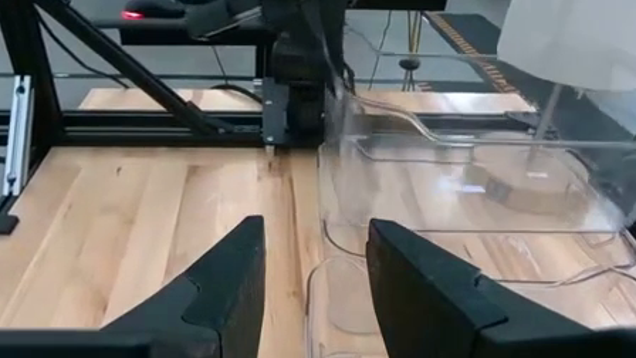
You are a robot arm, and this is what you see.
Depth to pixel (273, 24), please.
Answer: Its depth is about 13 inches.
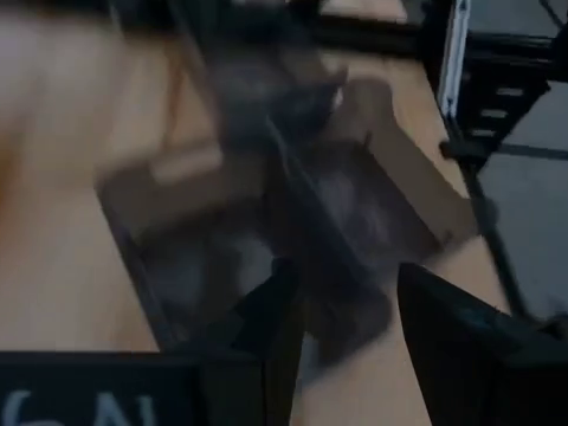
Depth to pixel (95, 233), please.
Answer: Its depth is about 13 inches.
